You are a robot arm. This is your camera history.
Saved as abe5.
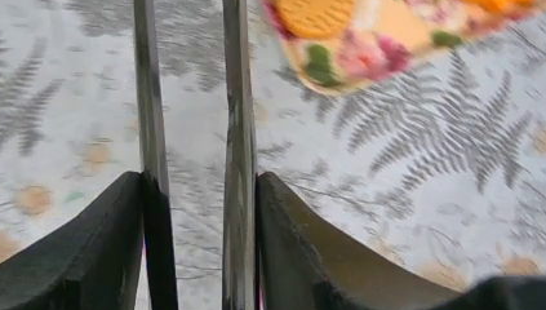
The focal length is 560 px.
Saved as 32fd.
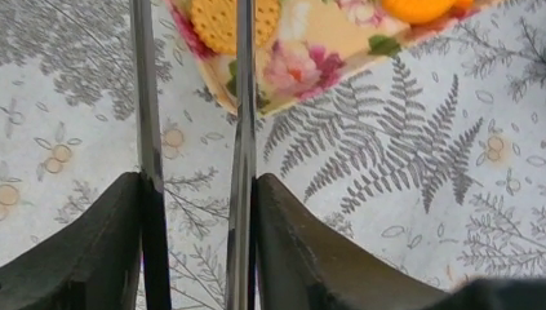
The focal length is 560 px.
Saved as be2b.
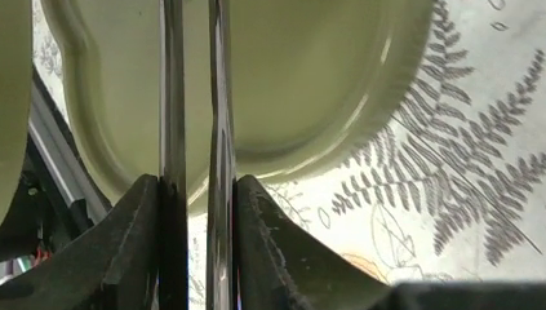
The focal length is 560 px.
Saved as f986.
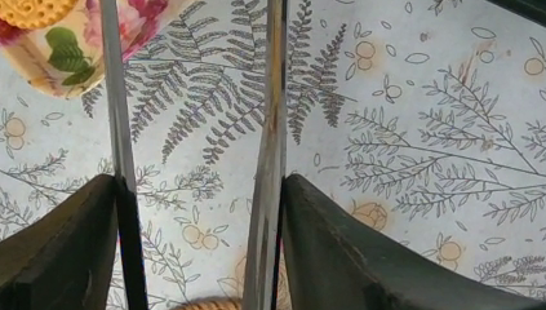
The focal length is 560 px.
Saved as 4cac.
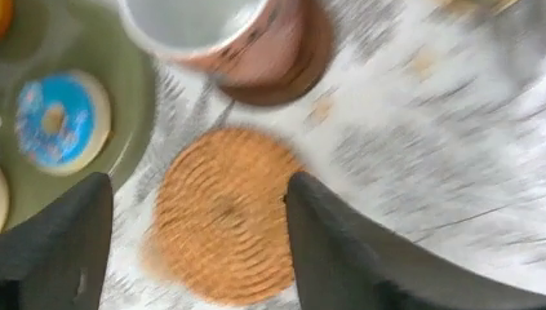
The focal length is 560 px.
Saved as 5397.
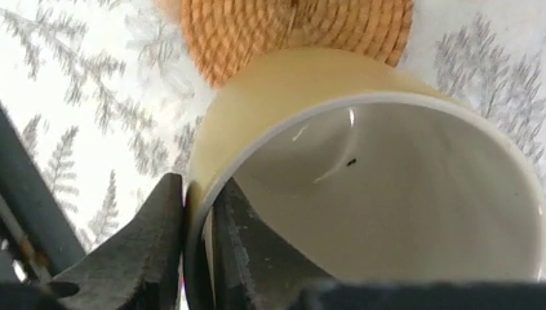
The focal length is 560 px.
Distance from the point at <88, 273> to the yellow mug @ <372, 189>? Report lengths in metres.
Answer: About 0.131 m.
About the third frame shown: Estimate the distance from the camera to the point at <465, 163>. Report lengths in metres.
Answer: Roughly 0.202 m.
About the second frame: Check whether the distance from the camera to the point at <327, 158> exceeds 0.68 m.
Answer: no
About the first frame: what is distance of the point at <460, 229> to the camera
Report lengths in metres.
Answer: The depth is 0.347 m.
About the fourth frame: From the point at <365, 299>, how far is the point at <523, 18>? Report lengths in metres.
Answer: It's about 0.236 m.
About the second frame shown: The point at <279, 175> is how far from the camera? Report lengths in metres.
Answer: It's 0.308 m away.
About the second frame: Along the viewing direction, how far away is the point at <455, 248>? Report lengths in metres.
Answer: About 0.320 m from the camera.
